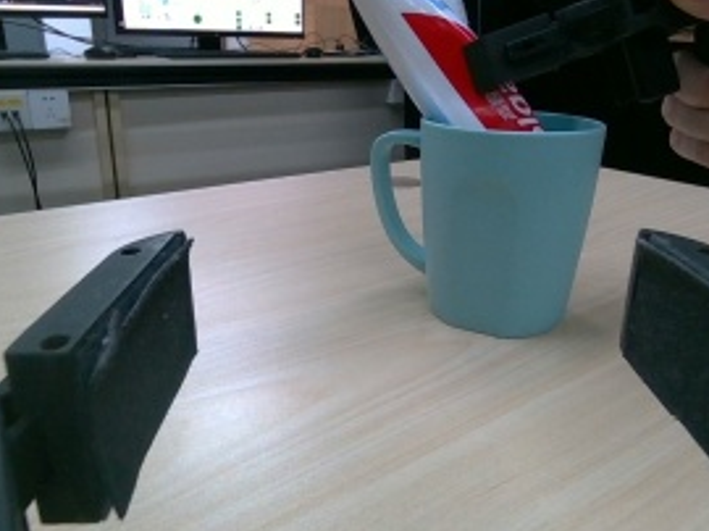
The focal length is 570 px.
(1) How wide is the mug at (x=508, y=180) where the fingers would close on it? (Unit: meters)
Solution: 0.102 m
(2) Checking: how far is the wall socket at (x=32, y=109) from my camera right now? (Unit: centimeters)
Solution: 127.2 cm
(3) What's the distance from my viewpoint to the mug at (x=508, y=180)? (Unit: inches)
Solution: 9.8 in
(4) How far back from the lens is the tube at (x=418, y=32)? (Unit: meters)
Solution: 0.265 m
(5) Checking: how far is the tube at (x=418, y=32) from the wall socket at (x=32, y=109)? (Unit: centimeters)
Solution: 126.7 cm
